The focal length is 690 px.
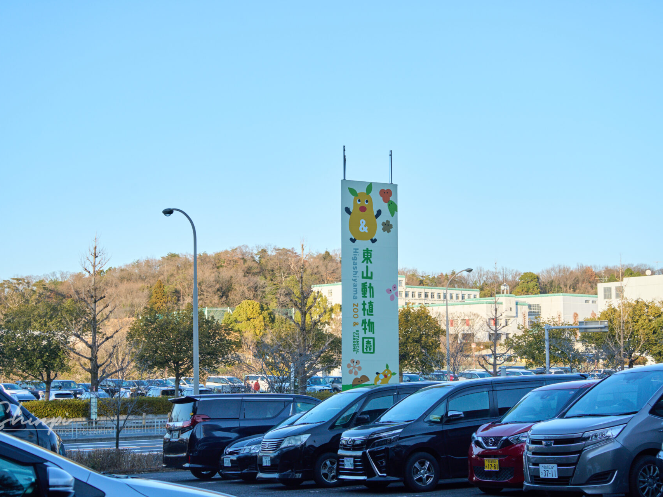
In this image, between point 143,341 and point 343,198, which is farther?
point 143,341

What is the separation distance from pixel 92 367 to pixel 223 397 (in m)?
18.0

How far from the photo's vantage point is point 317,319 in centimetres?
3456

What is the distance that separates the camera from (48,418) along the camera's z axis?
31498 mm

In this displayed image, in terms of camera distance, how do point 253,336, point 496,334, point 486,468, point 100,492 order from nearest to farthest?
point 100,492
point 486,468
point 496,334
point 253,336

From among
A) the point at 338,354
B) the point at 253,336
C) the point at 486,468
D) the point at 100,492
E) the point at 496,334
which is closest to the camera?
the point at 100,492

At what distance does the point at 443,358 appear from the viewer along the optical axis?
5172 cm

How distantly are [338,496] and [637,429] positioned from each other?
16.6 ft

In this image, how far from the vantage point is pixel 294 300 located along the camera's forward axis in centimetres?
3156

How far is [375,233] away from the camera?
26.3m

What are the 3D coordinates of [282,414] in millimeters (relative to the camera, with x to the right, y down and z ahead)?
(-1117, 3799, 15730)

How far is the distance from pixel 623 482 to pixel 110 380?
27.4 meters

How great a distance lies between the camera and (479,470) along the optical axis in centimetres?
1048

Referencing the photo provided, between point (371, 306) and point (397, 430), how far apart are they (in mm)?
14341

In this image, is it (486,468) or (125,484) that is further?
(486,468)

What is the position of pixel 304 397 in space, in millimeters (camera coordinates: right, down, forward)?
(-634, 3482, 16072)

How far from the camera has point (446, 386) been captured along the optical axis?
12.3 m

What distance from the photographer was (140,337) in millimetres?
39786

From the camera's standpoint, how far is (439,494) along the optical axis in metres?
11.0

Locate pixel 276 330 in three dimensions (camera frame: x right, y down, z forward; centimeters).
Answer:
(-450, 670, 5617)

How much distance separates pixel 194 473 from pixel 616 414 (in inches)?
379

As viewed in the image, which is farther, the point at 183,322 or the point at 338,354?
the point at 338,354

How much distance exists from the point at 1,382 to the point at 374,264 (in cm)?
3757
